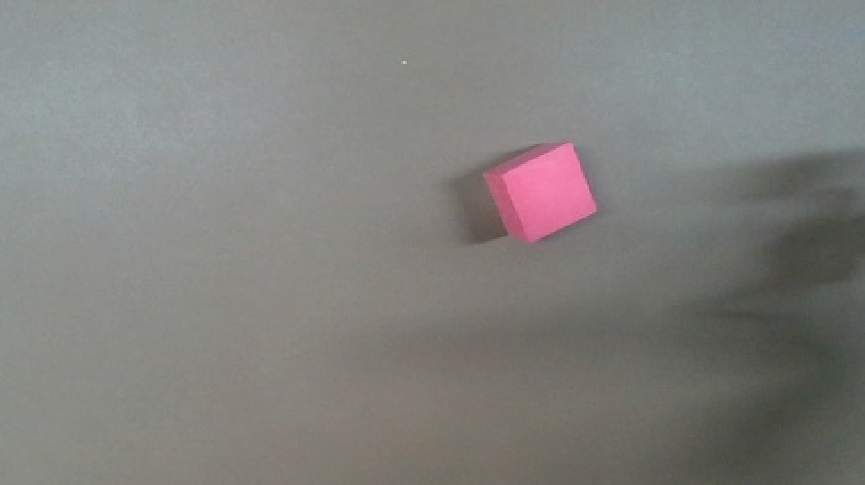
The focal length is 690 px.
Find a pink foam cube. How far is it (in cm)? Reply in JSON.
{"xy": [543, 195], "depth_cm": 53.6}
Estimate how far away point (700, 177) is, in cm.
59.5
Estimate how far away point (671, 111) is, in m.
0.583
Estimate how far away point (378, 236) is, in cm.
59.6
